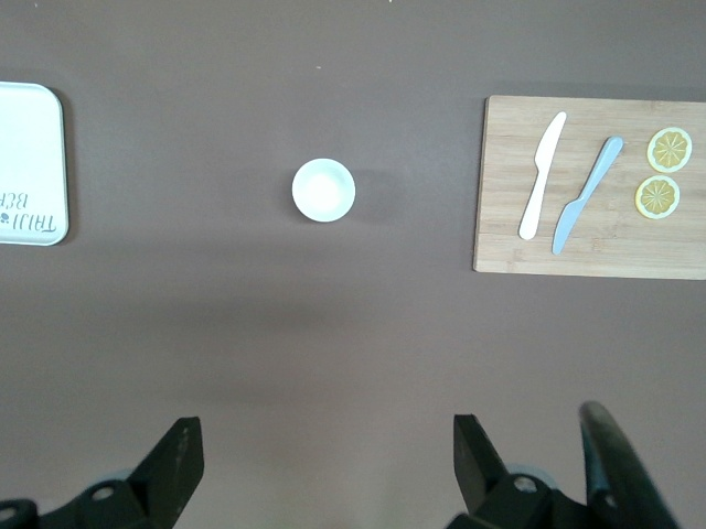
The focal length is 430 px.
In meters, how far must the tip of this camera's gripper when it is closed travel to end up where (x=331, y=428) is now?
0.527

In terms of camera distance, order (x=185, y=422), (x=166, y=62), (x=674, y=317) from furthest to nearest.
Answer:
(x=674, y=317)
(x=166, y=62)
(x=185, y=422)

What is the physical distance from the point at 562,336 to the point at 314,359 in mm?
365

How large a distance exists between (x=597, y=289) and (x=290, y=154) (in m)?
0.476

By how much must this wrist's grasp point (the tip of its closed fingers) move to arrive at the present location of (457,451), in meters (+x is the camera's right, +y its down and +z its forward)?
(0.045, 0.002, -0.022)

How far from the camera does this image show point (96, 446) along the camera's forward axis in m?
0.670

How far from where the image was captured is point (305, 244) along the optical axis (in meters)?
0.609

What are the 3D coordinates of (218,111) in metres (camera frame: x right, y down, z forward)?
(-0.187, -0.211, 0.581)

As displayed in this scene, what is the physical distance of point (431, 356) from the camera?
632 millimetres

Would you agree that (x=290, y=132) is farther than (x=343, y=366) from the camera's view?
No

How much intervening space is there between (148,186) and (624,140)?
65.6 cm

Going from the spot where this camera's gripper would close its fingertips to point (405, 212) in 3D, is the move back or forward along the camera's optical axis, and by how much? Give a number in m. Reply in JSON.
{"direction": "forward", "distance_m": 0.434}

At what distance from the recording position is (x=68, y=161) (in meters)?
0.596

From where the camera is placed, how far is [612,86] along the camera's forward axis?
1.846ft

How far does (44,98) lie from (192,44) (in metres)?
0.219

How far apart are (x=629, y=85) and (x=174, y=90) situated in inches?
24.02

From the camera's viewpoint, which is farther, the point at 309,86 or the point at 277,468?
the point at 277,468

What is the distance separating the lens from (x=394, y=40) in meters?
0.560

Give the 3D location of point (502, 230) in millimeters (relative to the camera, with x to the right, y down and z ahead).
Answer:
(203, -49, 589)

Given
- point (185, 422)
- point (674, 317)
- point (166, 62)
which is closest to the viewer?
point (185, 422)

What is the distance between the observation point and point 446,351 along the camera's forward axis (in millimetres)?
630

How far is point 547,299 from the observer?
613 millimetres

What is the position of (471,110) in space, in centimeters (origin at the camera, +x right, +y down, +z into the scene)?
(15.6, -21.0, 57.2)

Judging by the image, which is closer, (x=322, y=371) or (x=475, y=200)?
(x=475, y=200)

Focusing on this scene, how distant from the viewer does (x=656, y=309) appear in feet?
2.007

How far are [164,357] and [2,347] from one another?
25.1cm

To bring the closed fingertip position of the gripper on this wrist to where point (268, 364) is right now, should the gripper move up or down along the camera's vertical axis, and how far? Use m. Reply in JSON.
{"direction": "down", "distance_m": 0.087}
